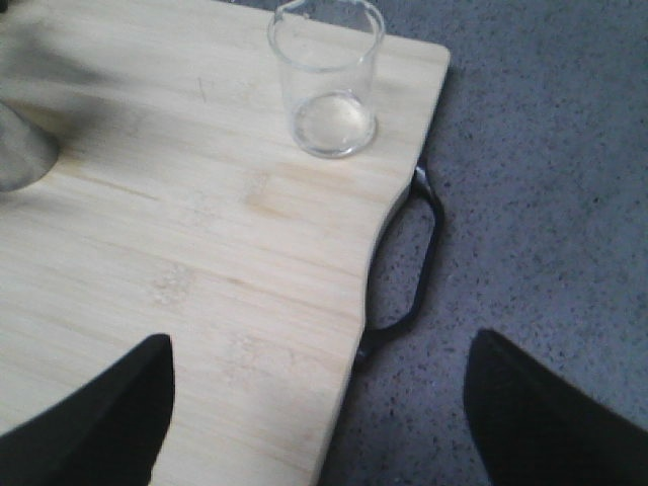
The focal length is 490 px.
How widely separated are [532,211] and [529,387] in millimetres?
177

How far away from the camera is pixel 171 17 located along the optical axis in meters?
0.303

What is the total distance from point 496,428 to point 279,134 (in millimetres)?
188

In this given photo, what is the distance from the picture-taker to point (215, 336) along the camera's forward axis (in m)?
0.201

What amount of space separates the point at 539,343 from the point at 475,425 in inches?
4.65

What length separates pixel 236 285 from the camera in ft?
0.697

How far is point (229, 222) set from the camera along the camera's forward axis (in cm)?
22.8

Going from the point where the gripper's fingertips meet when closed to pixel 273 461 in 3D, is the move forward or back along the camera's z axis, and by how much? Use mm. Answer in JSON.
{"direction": "forward", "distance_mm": 61}

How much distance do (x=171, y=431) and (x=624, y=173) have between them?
0.810 ft

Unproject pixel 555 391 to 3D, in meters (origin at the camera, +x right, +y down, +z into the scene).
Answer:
(0.040, 0.028, 0.087)

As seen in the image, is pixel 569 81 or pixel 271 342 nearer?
pixel 271 342

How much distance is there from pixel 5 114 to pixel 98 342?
0.110 metres

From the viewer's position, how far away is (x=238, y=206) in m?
0.233

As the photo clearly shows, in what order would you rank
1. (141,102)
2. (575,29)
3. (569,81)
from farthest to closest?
1. (575,29)
2. (569,81)
3. (141,102)

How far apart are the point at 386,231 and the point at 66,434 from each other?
0.185 meters

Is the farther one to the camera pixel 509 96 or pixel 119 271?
pixel 509 96

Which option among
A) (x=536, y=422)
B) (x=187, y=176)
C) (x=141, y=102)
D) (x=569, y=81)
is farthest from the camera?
(x=569, y=81)

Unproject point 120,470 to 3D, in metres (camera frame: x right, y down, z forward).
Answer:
(-0.036, 0.041, 0.087)

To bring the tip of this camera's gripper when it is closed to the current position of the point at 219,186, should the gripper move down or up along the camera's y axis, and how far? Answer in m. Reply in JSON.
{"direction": "up", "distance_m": 0.054}

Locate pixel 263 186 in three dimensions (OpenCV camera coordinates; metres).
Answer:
(-0.031, -0.022, 0.238)

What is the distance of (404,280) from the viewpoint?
230 millimetres

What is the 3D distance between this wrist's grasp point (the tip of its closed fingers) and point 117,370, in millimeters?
47

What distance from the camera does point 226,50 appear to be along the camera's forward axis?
288mm

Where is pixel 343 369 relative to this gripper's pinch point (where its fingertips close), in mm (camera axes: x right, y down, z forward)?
(5, 21, 76)

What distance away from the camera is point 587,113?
0.280 metres

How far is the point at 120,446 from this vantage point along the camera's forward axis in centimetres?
8.7
